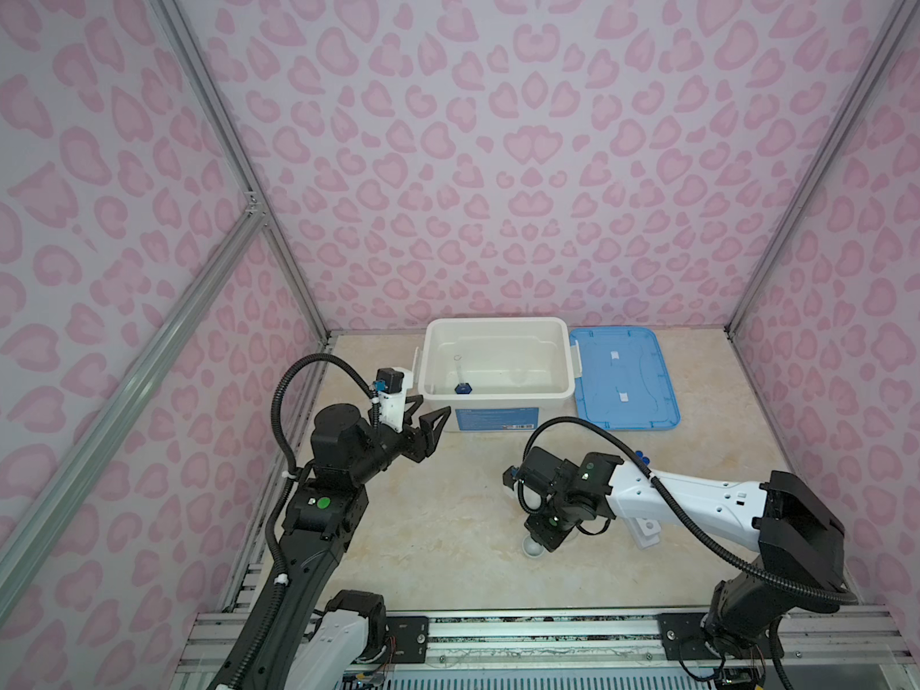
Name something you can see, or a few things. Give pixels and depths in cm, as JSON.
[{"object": "blue base graduated cylinder", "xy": [462, 388], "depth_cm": 108.9}, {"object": "white test tube rack", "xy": [647, 531], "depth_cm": 82.6}, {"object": "blue plastic bin lid", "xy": [624, 383], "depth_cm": 110.6}, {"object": "aluminium mounting rail", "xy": [493, 645], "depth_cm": 74.9}, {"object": "white plastic storage bin", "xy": [499, 374], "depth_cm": 112.5}]
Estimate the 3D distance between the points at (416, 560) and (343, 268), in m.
0.727
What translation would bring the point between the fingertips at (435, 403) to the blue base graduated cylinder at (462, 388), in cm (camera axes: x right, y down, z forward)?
1.0, -0.9, 35.7
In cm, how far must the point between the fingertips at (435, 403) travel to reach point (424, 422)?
8.9
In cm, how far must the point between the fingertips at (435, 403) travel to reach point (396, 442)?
11.6
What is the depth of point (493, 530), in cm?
87.4
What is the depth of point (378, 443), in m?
0.618
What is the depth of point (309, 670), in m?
0.522
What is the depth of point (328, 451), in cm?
53.1
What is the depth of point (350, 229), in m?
1.023
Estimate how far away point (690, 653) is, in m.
0.730
